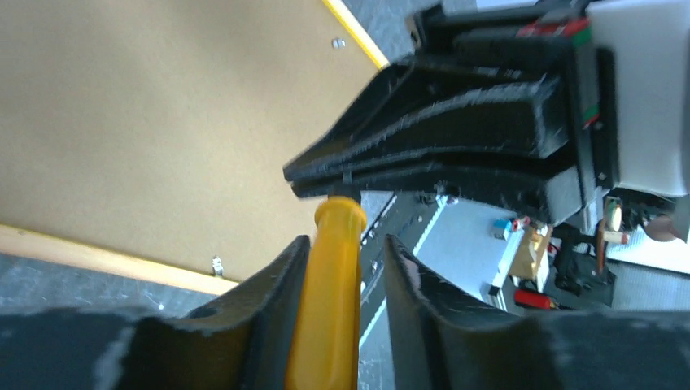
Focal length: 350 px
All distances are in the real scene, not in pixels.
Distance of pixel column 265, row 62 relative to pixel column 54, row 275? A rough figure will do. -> 245 mm
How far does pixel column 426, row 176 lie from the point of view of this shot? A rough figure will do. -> 144 mm
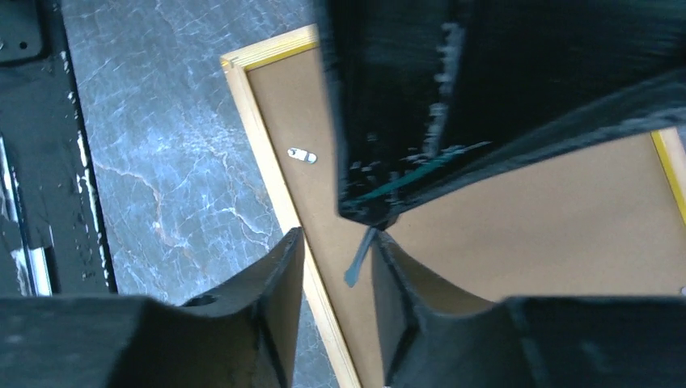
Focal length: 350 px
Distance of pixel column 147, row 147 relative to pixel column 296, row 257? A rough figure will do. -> 238 mm
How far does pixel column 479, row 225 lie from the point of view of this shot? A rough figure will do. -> 294 mm
